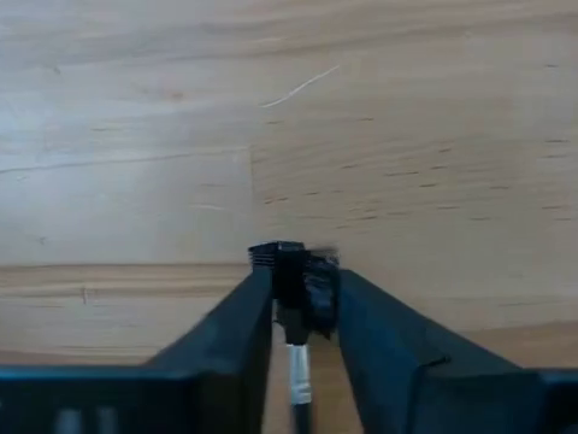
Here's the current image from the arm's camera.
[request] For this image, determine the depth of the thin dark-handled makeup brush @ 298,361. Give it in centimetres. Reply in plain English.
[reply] Seen from the camera, the thin dark-handled makeup brush @ 298,361 lies at a depth of 10.4 centimetres.
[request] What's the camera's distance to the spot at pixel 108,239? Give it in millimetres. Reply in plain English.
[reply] The camera sees the spot at pixel 108,239 at a depth of 102 millimetres.
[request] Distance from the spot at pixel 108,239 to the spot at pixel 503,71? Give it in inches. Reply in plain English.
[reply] The distance from the spot at pixel 503,71 to the spot at pixel 108,239 is 3.9 inches.
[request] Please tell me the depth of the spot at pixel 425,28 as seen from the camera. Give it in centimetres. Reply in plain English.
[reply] Along the camera's viewing axis, the spot at pixel 425,28 is 7.8 centimetres out.
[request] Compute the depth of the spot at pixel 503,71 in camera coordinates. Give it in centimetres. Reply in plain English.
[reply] In camera coordinates, the spot at pixel 503,71 has a depth of 7.9 centimetres.
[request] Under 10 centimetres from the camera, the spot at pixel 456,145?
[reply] Yes
